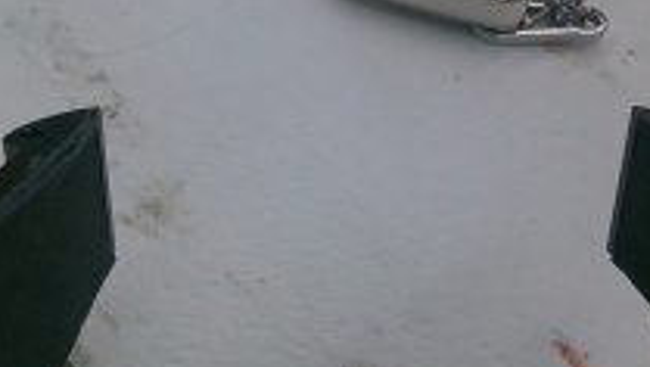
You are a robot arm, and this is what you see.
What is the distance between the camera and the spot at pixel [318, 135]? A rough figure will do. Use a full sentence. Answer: The distance from the camera to the spot at pixel [318, 135] is 8 in.
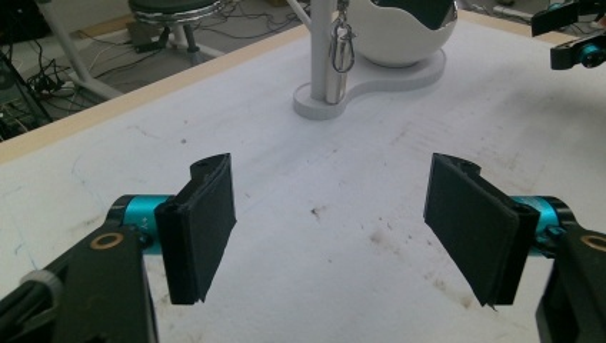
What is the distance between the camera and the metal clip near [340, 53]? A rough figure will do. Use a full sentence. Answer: The distance from the camera to the metal clip near [340, 53] is 11 in.
